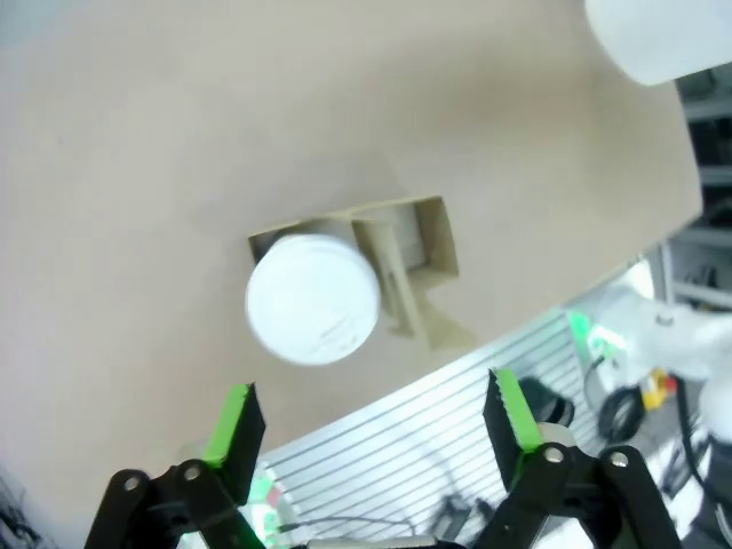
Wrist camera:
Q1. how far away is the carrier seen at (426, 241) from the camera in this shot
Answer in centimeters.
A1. about 46.8 centimeters

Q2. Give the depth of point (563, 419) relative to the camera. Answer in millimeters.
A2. about 645 millimeters

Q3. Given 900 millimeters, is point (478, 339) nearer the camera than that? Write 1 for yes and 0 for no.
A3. 1

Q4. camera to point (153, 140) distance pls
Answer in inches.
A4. about 15.1 inches

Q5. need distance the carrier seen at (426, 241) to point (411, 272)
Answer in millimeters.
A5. about 39 millimeters

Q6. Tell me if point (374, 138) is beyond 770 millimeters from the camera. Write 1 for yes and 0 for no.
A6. 0

